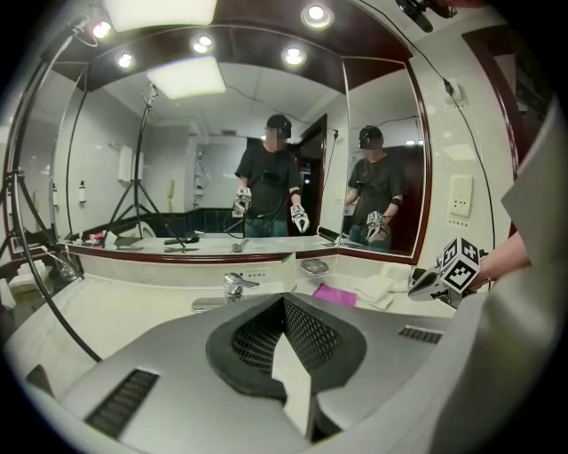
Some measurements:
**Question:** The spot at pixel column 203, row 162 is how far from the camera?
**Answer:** Around 201 centimeters.

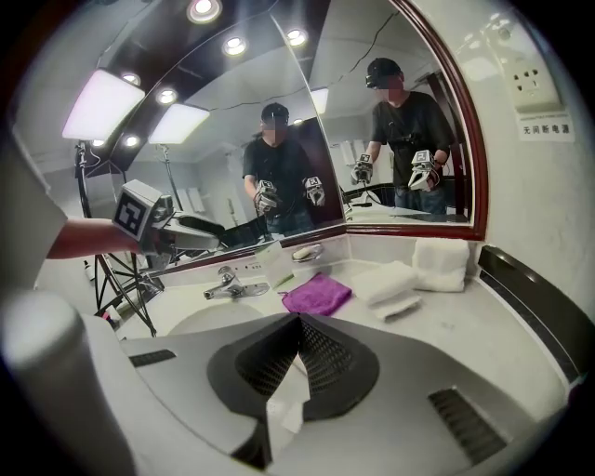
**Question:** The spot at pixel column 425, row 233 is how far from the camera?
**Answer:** Around 27 centimeters.

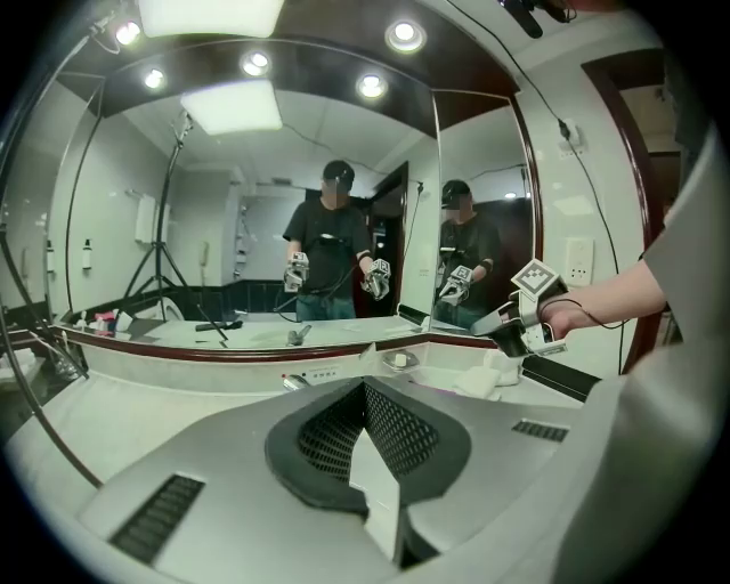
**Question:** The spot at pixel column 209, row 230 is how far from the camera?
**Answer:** Around 133 centimeters.

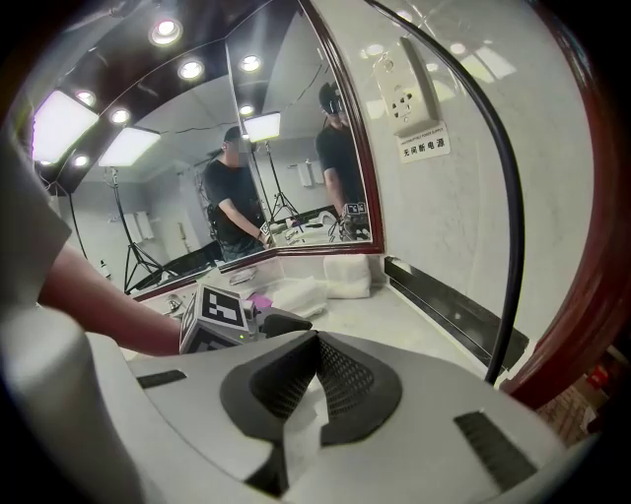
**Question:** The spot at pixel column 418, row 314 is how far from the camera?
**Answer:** Around 28 centimeters.

